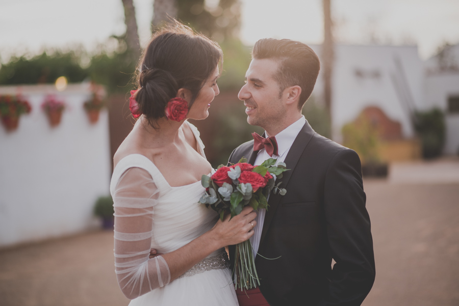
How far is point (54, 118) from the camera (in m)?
7.305
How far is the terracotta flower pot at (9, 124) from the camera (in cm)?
677.3
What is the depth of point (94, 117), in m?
7.906
